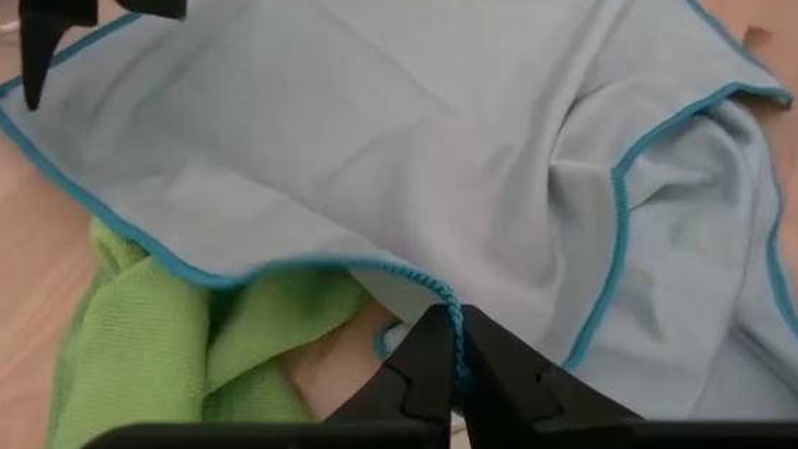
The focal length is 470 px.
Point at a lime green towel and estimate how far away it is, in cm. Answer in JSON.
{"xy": [173, 346], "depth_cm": 17.7}
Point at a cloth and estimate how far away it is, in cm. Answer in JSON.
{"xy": [483, 143], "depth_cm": 24.8}
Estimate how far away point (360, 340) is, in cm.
22.1
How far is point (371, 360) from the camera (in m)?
0.218
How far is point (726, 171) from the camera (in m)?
0.231
